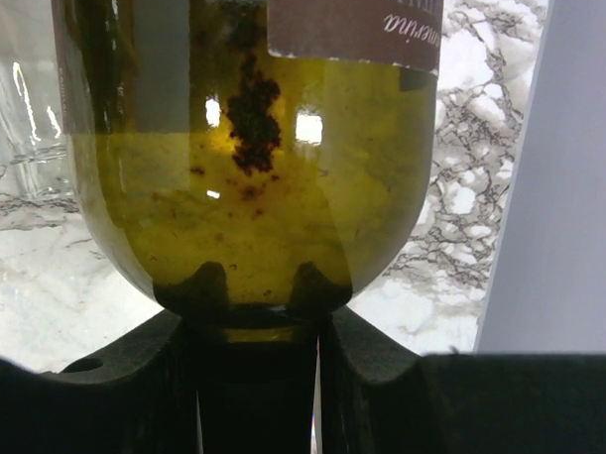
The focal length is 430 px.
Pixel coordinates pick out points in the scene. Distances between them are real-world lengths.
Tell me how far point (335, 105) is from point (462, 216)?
27.7 centimetres

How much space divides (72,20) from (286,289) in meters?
0.065

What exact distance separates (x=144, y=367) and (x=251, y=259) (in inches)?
1.06

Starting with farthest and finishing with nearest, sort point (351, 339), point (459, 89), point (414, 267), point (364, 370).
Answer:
point (414, 267)
point (459, 89)
point (351, 339)
point (364, 370)

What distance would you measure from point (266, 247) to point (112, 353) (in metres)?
0.035

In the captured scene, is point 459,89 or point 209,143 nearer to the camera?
point 209,143

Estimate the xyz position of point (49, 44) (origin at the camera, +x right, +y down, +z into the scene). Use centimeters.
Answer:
(-12.7, -9.1, 20.6)

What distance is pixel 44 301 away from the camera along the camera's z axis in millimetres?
233

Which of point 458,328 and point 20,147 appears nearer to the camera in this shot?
point 20,147

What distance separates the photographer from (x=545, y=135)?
0.350 m

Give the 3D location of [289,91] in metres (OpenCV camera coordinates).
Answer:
(-0.003, -0.024, 0.075)

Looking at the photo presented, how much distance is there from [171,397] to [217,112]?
55mm

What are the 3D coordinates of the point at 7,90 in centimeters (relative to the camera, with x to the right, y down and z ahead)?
(-14.7, -6.8, 20.4)

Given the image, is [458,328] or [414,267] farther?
[458,328]

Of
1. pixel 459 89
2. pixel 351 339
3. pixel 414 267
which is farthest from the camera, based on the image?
pixel 414 267

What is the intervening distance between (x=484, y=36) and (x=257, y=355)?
0.950 feet

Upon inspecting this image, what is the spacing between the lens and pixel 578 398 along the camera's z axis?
0.033 m

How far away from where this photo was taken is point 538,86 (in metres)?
0.339

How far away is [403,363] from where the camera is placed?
0.072 m

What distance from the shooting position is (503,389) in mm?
33

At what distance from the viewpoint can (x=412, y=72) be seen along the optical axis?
8.9 cm

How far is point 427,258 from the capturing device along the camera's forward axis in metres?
0.328

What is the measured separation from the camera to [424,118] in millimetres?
97
